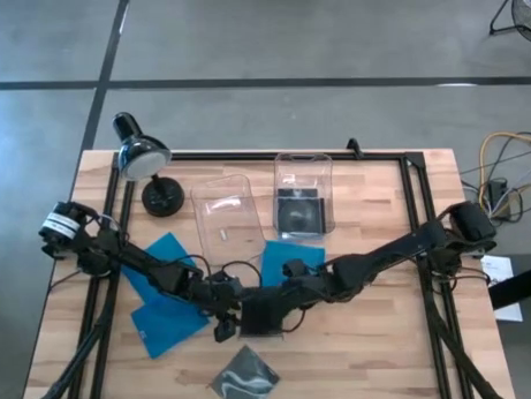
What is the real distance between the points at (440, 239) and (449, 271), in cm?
30.6
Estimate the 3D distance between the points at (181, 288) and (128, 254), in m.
0.164
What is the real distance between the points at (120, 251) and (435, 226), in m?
0.581
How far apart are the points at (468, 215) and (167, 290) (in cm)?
61.9
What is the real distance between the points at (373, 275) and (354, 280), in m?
0.043
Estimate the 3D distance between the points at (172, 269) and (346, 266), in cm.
36.9
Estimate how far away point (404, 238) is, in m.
0.686
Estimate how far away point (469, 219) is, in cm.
67.0
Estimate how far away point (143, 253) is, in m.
0.732
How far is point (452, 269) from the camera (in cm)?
89.8
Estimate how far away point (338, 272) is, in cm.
74.4
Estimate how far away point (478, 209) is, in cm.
67.5
